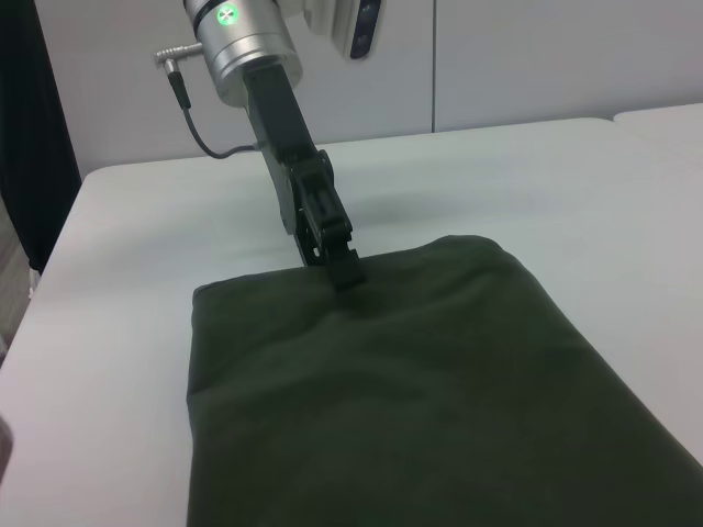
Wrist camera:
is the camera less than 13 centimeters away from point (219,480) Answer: No.
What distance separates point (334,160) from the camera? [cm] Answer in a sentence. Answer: In camera coordinates, point (334,160) has a depth of 72.6 centimeters.
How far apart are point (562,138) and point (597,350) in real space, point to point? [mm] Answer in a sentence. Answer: In the real scene, point (562,138) and point (597,350) are separated by 416 millimeters, point to point.
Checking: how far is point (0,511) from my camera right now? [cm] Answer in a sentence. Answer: Point (0,511) appears at a camera distance of 31.2 centimeters.
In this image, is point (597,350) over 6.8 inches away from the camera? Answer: Yes.
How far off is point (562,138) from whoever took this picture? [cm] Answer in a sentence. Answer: Measured from the camera, point (562,138) is 75.3 centimeters away.
